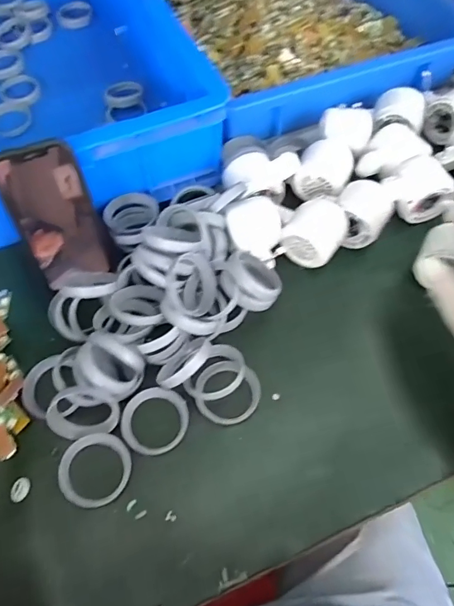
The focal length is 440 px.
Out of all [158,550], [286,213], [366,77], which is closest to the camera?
[158,550]

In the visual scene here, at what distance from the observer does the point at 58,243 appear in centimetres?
44.6

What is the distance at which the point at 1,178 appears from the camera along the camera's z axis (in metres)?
0.392

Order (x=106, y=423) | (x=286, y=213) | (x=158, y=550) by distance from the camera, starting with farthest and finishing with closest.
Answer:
(x=286, y=213) → (x=106, y=423) → (x=158, y=550)

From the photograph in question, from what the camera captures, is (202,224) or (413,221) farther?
(413,221)

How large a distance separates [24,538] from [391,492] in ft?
1.067

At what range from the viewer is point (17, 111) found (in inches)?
24.51

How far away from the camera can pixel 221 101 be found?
0.455m

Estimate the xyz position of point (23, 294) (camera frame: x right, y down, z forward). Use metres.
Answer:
(-0.223, -0.010, 0.470)

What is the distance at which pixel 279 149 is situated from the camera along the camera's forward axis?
58.3 cm

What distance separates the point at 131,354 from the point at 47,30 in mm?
633

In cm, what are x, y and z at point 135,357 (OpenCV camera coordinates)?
(-8.3, 5.0, 39.4)

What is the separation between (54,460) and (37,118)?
19.13 inches

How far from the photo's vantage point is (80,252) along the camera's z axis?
1.503 ft

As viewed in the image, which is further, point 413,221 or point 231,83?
point 231,83

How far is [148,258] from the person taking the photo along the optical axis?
412 mm

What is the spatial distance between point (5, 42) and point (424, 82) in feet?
2.093

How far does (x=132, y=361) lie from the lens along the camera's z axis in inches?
15.41

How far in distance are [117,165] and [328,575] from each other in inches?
19.61

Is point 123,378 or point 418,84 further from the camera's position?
point 418,84

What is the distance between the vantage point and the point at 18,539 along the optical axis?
0.356 m

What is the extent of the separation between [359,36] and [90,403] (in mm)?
664

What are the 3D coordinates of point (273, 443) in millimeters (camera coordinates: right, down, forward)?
(43, 132, 413)
